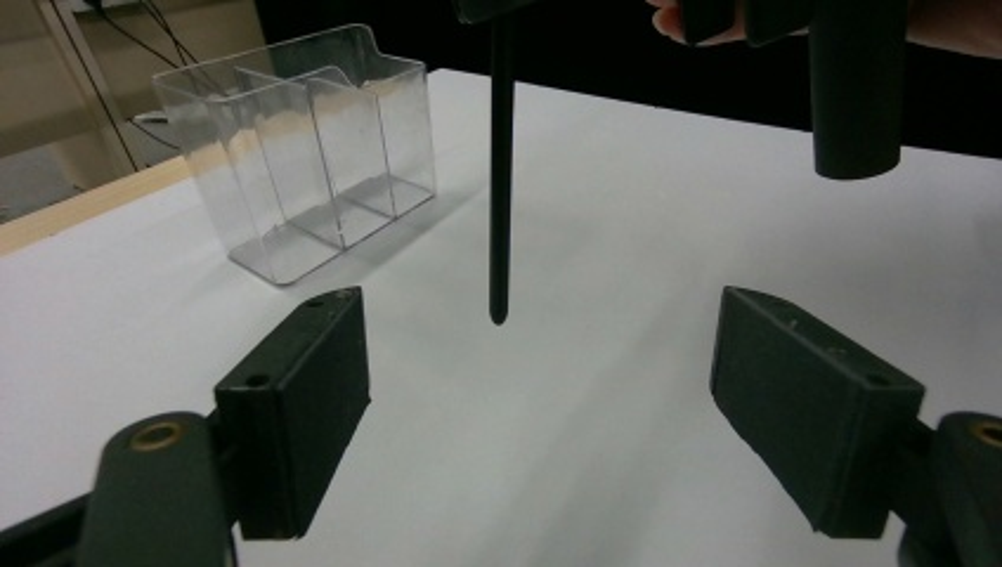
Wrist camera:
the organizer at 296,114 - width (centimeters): 14
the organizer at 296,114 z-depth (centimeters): 24
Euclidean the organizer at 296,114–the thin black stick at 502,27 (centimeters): 15
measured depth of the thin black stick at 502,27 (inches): 5
